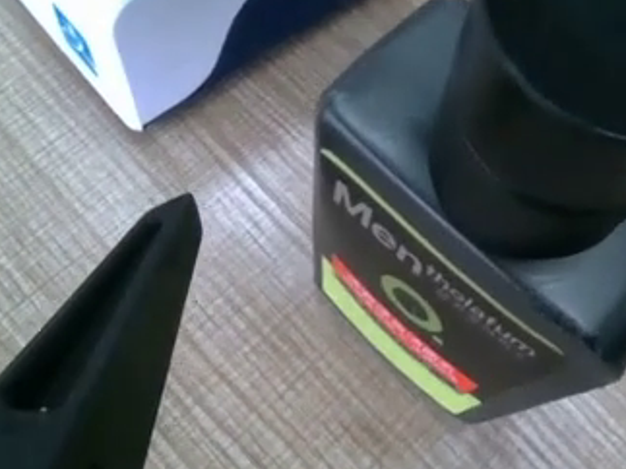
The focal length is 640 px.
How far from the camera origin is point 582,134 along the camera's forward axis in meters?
0.06

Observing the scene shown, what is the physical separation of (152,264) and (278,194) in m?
0.10

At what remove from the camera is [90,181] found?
20.3 cm

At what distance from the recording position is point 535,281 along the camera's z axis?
9.3 cm

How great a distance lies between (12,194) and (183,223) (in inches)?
4.22

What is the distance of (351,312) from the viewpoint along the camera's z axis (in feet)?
0.57

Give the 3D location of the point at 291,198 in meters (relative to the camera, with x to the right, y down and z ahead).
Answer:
(-0.006, -0.011, 0.202)

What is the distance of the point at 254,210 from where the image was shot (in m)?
0.20

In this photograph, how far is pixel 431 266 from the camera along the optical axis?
0.11 metres

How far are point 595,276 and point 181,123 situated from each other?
152 millimetres

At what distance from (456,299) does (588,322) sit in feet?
0.09

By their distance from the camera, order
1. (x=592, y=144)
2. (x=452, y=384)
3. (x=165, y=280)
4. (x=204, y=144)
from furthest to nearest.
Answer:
1. (x=204, y=144)
2. (x=452, y=384)
3. (x=165, y=280)
4. (x=592, y=144)

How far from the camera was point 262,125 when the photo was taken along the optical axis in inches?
8.21

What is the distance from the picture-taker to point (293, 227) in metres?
0.20

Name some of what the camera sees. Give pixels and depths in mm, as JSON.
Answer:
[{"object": "bottle", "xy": [524, 216], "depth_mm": 82}]

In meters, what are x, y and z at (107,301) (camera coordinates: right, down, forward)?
(-0.030, 0.010, 0.098)

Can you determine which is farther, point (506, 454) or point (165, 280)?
point (506, 454)

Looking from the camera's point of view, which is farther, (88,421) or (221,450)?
(221,450)
